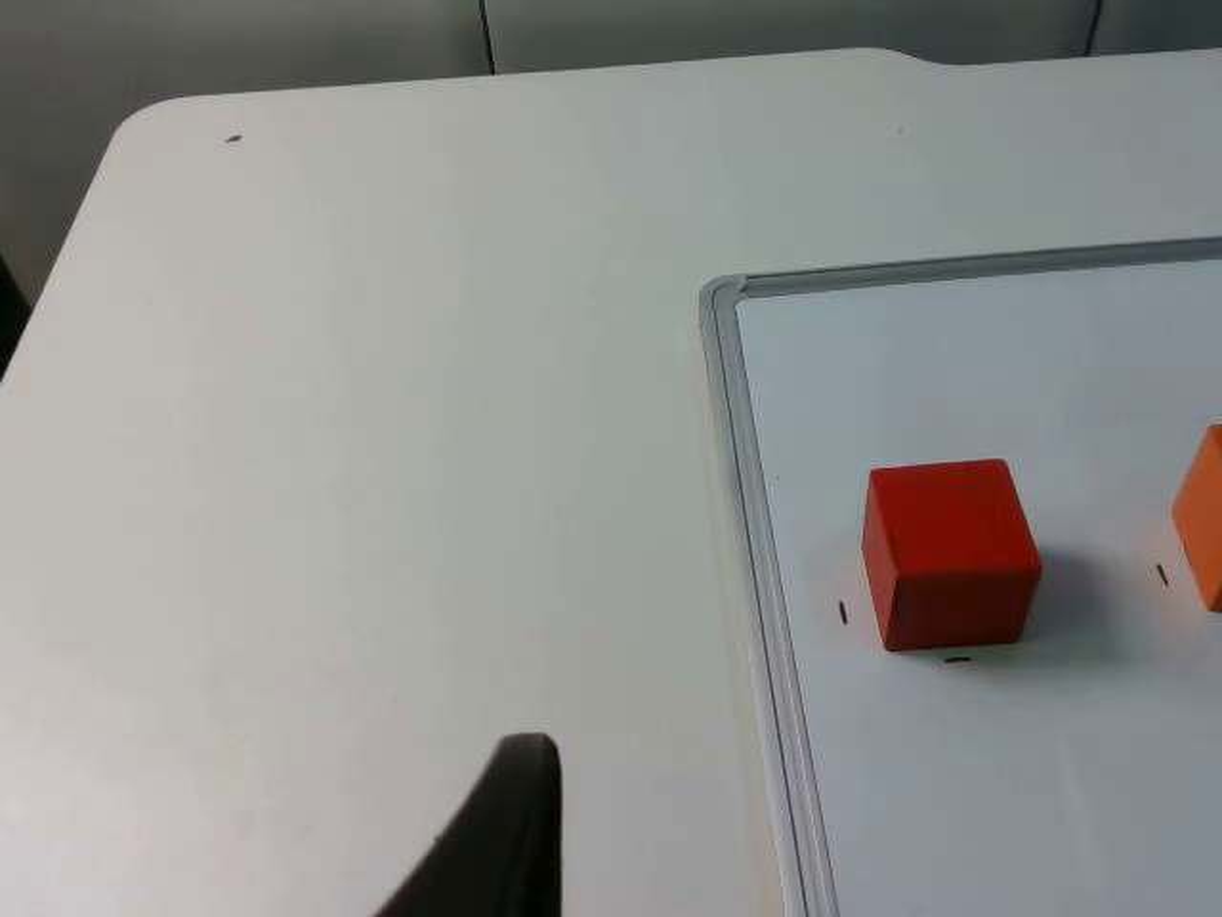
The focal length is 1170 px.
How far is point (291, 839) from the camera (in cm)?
41.4
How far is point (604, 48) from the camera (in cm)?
79.4
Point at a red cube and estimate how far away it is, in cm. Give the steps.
Position in the image: (948, 549)
Edges: (945, 462), (959, 647)
Span in the image = sqrt((959 - 945)^2 + (647 - 462)^2) = 186 px
Actual span ≈ 6.9 cm
Distance = focal length * actual span / span in the image = 1170 * 6.9 / 186 = 43.4 cm
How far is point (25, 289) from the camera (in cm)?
92.4
